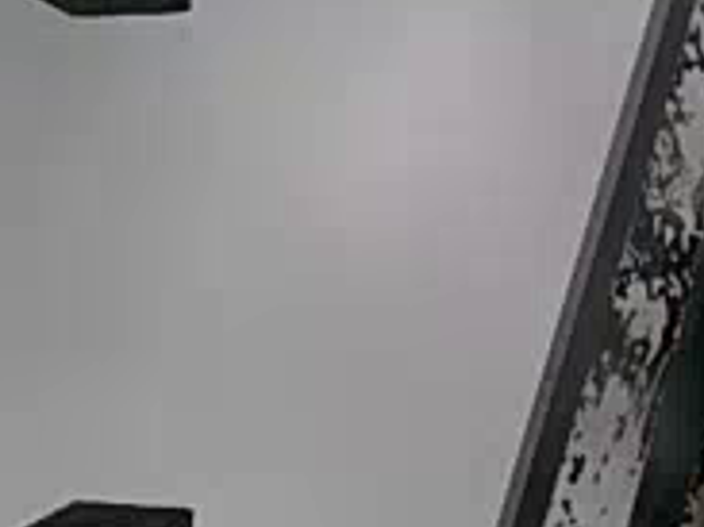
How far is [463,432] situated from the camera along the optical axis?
49.5 centimetres

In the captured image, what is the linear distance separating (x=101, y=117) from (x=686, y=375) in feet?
7.485

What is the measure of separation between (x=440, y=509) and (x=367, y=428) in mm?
82

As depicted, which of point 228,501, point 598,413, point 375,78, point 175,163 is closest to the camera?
point 175,163

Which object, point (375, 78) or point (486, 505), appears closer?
point (375, 78)

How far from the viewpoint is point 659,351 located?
219.7 cm

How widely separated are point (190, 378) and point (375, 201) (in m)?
0.130

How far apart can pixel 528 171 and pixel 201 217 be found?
0.233 meters

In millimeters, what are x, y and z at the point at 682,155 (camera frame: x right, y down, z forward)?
(923, -303, 2216)

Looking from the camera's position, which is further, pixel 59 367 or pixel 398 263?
pixel 398 263

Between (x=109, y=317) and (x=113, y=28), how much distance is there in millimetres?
112

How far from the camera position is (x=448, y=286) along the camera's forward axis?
479mm

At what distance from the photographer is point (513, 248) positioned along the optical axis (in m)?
0.516

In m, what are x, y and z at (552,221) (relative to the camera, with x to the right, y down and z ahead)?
(0.133, -0.028, 0.542)

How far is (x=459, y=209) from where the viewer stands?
0.481m

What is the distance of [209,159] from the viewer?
372 mm

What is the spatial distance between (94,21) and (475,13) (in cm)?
22.7

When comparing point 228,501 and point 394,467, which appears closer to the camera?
point 228,501

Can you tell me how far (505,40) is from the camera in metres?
0.498

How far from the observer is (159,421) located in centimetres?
36.6

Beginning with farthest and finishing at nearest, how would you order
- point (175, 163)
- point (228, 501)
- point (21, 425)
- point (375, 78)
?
point (375, 78) → point (228, 501) → point (175, 163) → point (21, 425)

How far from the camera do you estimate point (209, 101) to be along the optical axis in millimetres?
370

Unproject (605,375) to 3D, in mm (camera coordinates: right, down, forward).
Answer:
(633, 278, 2013)
